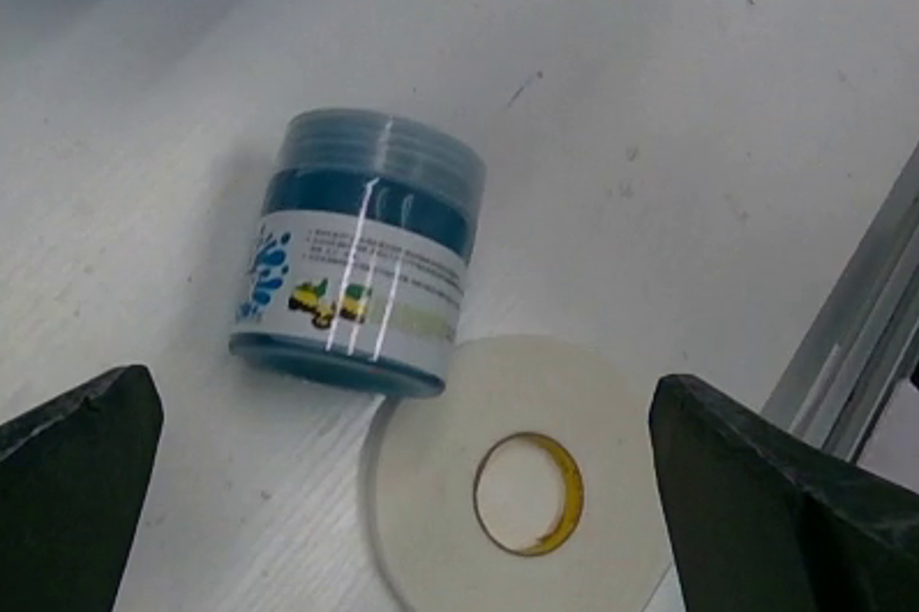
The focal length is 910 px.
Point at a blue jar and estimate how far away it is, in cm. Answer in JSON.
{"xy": [361, 255], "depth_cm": 24.2}
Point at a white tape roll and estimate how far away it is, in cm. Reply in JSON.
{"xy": [513, 499], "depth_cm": 31.1}
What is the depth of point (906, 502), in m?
0.090
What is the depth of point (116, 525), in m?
0.134
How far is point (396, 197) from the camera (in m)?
0.249
